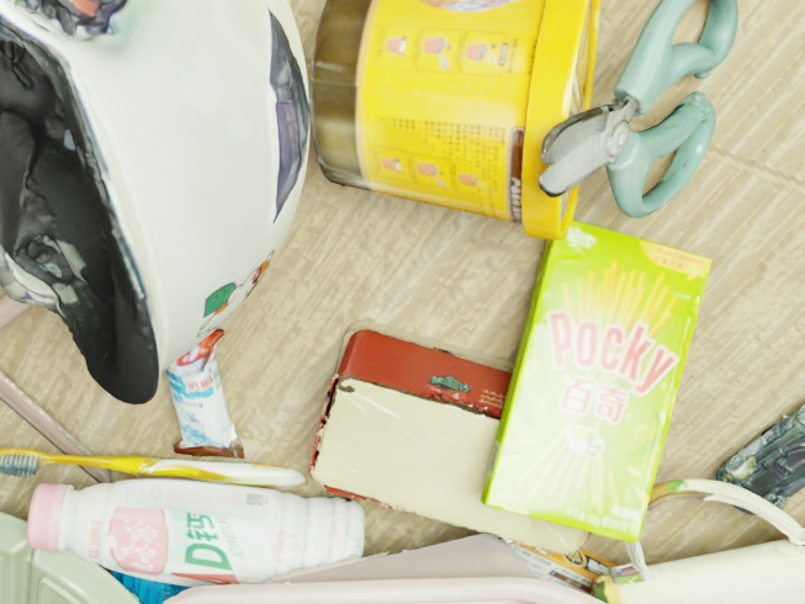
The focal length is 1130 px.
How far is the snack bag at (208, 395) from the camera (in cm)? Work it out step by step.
Endpoints: (213, 330), (235, 458)
Real size ≈ 7.7 cm
Size in the image = sqrt((235 - 213)^2 + (458 - 330)^2) = 130 px
Distance from the camera = focal length * real size / size in the image = 1130 * 7.7 / 130 = 66.9 cm
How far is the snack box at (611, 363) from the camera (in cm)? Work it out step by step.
Endpoints: (635, 237), (560, 525)
Real size ≈ 15.8 cm
Size in the image = sqrt((635 - 560)^2 + (525 - 237)^2) = 298 px
Distance from the camera = focal length * real size / size in the image = 1130 * 15.8 / 298 = 59.9 cm
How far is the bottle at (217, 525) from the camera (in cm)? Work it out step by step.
Endpoints: (27, 521), (364, 546)
Real size ≈ 20.8 cm
Size in the image = sqrt((364 - 27)^2 + (546 - 521)^2) = 338 px
Distance from the camera = focal length * real size / size in the image = 1130 * 20.8 / 338 = 69.5 cm
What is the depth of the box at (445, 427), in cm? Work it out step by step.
Endpoints: (312, 461), (588, 536)
Real size ≈ 16.4 cm
Size in the image = sqrt((588 - 312)^2 + (536 - 461)^2) = 286 px
Distance from the camera = focal length * real size / size in the image = 1130 * 16.4 / 286 = 64.8 cm
